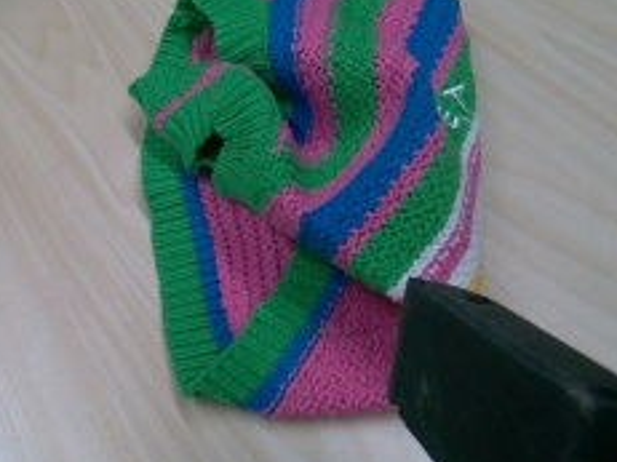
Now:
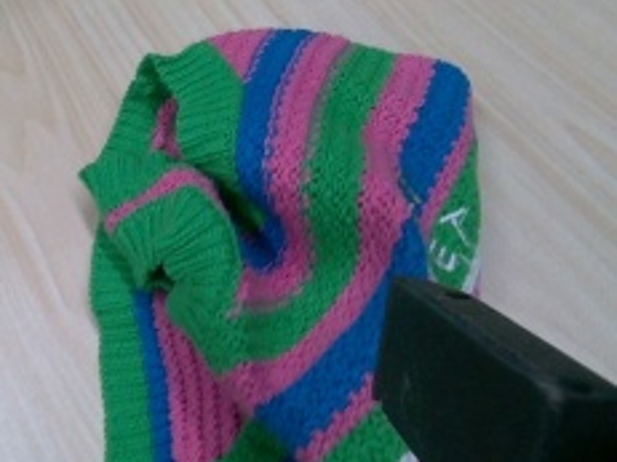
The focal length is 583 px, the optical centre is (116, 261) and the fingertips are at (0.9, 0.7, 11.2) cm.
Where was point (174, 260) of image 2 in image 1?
[223, 119]
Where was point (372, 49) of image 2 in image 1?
out of view
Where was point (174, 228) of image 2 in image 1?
[222, 94]
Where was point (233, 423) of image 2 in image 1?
[276, 272]
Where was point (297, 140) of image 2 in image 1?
[320, 26]
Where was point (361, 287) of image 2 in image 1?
[383, 126]
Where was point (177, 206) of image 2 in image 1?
[222, 82]
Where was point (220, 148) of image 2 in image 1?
[254, 42]
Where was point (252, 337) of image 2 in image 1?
[294, 170]
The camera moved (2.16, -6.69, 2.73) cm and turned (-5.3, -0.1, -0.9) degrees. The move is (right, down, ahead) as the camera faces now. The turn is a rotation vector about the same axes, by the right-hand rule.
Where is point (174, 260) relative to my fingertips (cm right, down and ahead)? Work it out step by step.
Same point in image 1: (223, 119)
Lens distortion: small
Without the rotation = (223, 119) rotated by (5.3, 0.1, 0.9) degrees = (230, 62)
Shift in y = 62 - 260 = -198 px
Pixels from centre = 62 - 261 = -199 px
Depth = (focal length * move down - pixels from centre * move ahead) / shift = (583 * (-6.69) - (-199) * 2.73) / (-198) = (-3900.27 - (-543.27)) / (-198) = -3357 / (-198) = 17.0 cm
Right of the camera = (x - centre x) * depth / focal length = (174 - 116) * 17.0 / 583 = 1.7 cm
Down from the camera = (y - centre y) * depth / focal length = (260 - 261) * 17.0 / 583 = 0.0 cm
Offset = (right, down, depth) - fingertips = (1.7, 0.0, 17.0) - (0.9, 0.7, 11.2) = (0.8, -0.7, 5.8) cm
Between the fingers? no
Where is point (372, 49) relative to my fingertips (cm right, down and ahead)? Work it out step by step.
Same point in image 1: out of view, so can't triangulate
Estimated depth ≈ 21.4 cm
Right of the camera ≈ 9.5 cm
Down from the camera ≈ -7.9 cm
Offset = (right, down, depth) - fingertips = (9.5, -7.9, 21.4) - (0.9, 0.7, 11.2) = (8.6, -8.6, 10.2) cm
Between the fingers? no
